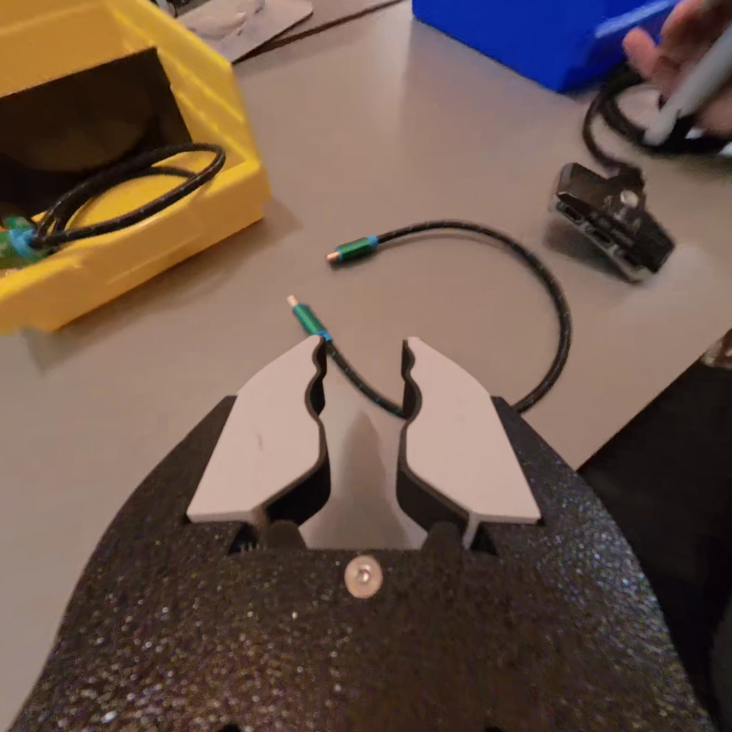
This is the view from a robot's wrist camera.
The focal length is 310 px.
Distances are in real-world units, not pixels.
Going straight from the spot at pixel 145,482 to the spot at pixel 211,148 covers 278 mm.
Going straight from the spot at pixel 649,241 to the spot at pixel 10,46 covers 564 mm.
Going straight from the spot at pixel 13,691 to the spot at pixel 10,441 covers 131 mm.
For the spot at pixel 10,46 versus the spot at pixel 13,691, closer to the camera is the spot at pixel 13,691.
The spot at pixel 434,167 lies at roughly 294 mm from the camera.
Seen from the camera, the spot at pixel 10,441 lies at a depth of 195 mm.
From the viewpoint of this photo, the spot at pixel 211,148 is 246 mm away.
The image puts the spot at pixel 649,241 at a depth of 211 mm.
